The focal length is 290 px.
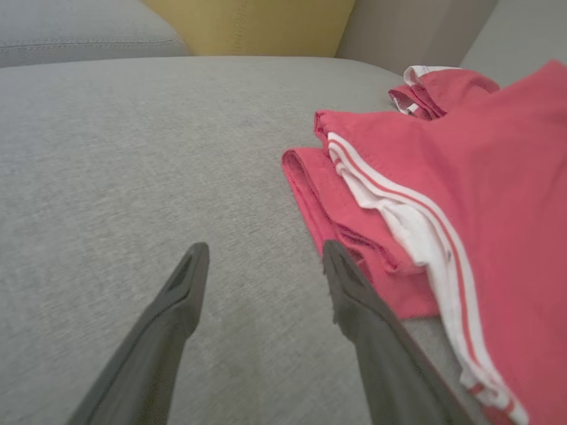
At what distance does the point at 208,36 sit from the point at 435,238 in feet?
1.799

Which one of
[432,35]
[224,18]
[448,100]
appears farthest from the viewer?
[432,35]

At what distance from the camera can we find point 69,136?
0.162 metres

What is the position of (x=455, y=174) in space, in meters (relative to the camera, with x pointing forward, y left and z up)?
(0.168, -0.097, 0.022)

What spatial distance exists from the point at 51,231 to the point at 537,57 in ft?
2.795

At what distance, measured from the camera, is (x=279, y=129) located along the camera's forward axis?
23.5cm

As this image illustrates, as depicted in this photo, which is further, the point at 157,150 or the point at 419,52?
the point at 419,52

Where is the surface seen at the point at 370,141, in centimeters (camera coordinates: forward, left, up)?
(18.5, -5.5, 4.4)

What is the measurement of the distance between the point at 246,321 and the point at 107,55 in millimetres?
476

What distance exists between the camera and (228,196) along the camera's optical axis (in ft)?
0.535

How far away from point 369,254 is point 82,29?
502 millimetres

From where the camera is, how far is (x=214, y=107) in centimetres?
23.1

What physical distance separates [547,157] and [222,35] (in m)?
0.508

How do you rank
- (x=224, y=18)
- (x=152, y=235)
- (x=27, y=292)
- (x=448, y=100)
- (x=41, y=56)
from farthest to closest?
1. (x=224, y=18)
2. (x=41, y=56)
3. (x=448, y=100)
4. (x=152, y=235)
5. (x=27, y=292)

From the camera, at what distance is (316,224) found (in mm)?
162

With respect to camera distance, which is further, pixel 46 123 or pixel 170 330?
pixel 46 123

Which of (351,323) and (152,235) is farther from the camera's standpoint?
(152,235)

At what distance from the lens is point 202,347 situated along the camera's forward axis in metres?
0.106

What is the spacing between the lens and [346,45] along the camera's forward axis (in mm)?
671

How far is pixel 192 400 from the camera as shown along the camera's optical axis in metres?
0.094

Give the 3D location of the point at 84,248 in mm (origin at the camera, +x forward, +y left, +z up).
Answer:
(116, 84, -15)

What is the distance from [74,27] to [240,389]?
519 millimetres

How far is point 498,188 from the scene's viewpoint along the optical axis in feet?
0.554
